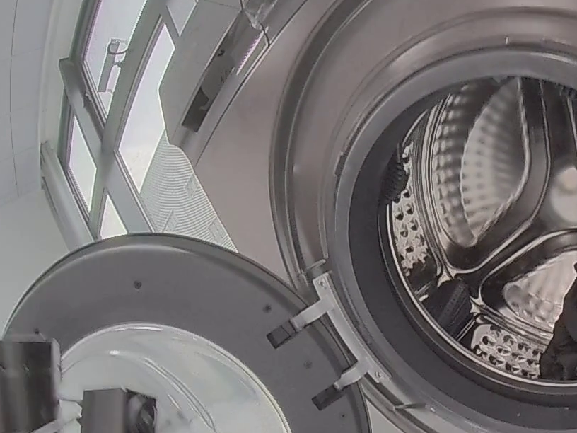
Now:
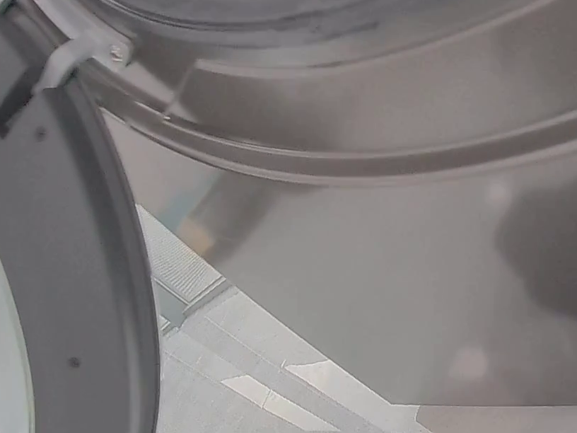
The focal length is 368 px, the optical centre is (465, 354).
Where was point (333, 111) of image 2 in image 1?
out of view
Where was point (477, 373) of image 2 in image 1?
out of view
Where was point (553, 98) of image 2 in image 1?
out of view
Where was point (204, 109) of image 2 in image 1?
[420, 419]
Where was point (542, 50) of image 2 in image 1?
out of view
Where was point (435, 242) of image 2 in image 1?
out of view
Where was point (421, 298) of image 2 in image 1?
out of view
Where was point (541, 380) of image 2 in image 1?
out of view
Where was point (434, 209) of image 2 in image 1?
out of view
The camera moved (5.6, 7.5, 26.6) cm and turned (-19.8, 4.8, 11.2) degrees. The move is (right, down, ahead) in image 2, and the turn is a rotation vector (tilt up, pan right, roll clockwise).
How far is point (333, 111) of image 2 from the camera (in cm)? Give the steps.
In image 1: out of view, so can't triangulate
Estimated depth ≈ 14.1 cm
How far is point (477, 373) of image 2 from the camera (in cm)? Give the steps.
In image 1: out of view, so can't triangulate
Estimated depth ≈ 30.7 cm
